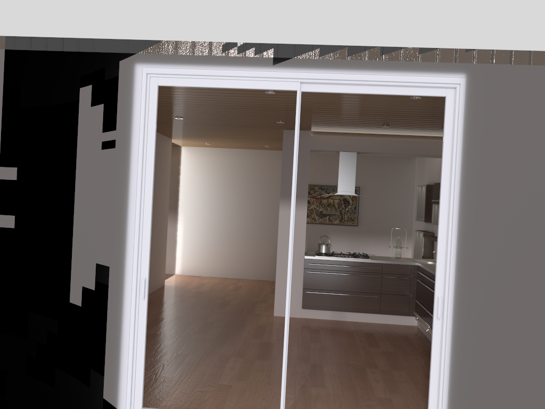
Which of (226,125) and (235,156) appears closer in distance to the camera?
(226,125)

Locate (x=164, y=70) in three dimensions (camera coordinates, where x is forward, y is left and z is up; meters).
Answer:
(3.44, 0.79, 0.97)

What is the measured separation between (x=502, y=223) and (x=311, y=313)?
3963mm

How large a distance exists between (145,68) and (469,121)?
2.34 m

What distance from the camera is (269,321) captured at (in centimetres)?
653

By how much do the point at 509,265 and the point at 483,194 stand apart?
524mm

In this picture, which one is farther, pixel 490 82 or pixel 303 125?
pixel 303 125

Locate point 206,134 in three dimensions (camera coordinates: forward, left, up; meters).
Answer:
(7.79, 1.08, 1.16)

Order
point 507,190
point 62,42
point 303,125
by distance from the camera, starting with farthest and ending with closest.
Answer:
point 303,125 → point 62,42 → point 507,190

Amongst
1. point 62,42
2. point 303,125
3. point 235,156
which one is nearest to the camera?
point 62,42

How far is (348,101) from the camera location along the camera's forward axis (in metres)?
4.70

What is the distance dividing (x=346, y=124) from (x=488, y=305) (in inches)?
132

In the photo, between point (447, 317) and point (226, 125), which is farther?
point (226, 125)

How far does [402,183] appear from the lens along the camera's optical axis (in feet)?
31.5

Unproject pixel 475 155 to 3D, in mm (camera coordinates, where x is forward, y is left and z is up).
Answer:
(3273, -1405, 338)

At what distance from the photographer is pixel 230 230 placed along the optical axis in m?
9.86

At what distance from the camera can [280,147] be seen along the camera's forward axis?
362 inches

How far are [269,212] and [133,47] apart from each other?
6552 millimetres

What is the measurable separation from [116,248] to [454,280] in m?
2.43

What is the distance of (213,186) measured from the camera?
9.88 metres

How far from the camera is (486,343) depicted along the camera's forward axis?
10.8ft

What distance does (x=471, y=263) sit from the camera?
328 centimetres

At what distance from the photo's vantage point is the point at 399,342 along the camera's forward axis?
5.84m
